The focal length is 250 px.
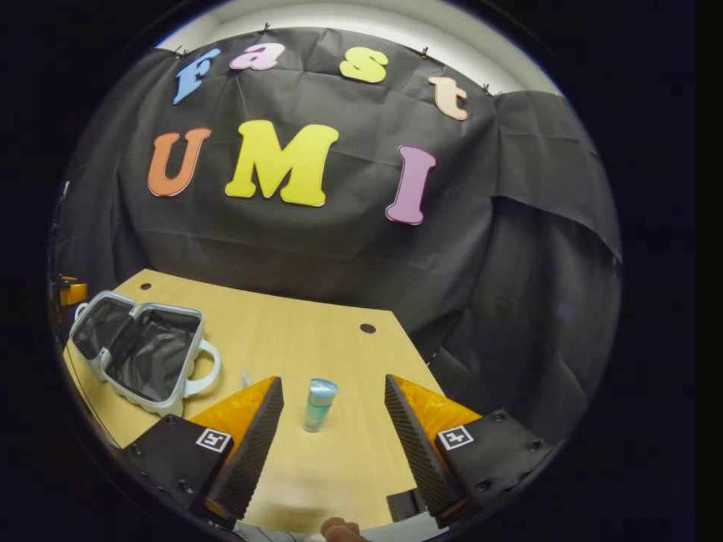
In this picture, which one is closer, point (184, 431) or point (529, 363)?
point (184, 431)

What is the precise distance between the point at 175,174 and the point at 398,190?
804 millimetres

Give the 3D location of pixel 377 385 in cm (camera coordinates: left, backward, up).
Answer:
(-4.7, -53.7, -30.7)

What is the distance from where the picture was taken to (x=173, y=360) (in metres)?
0.365

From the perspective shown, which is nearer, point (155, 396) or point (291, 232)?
point (155, 396)

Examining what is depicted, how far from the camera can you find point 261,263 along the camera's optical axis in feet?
2.686

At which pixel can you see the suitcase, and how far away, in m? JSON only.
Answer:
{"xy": [141, 350], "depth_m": 0.351}

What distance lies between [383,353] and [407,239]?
480 mm

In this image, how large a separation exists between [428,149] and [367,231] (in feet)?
1.467

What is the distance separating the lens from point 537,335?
2.518 ft

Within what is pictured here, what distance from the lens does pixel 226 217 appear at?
73.3 cm

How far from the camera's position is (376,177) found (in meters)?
0.789

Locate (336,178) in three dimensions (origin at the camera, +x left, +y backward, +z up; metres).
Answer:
(0.073, -0.766, 0.348)

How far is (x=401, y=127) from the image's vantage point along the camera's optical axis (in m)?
0.771

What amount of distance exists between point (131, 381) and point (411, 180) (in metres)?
1.031

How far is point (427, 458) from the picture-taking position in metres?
0.063

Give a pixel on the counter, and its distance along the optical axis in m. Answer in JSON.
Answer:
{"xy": [303, 339], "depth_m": 0.648}

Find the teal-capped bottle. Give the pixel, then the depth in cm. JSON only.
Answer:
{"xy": [318, 404], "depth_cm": 31.4}

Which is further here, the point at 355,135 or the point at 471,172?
the point at 471,172

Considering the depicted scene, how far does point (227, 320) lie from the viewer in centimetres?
62.0
